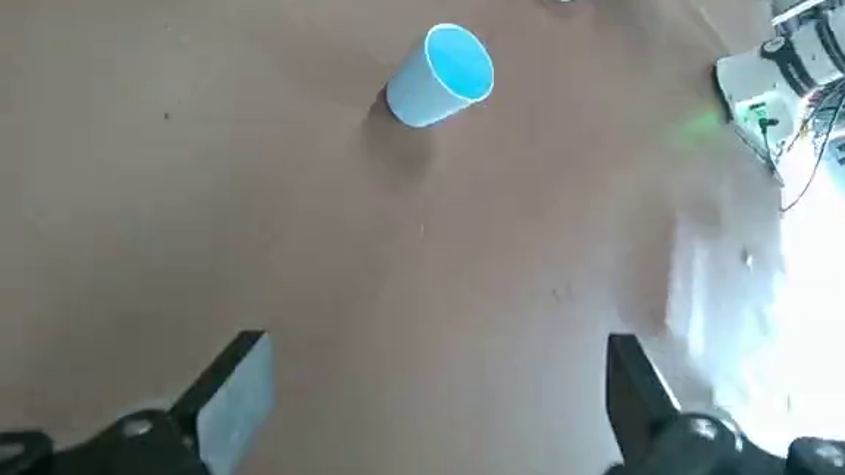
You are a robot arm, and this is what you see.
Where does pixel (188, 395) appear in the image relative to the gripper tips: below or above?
below
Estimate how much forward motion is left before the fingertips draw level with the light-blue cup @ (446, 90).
33.6cm
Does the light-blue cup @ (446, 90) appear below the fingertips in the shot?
no
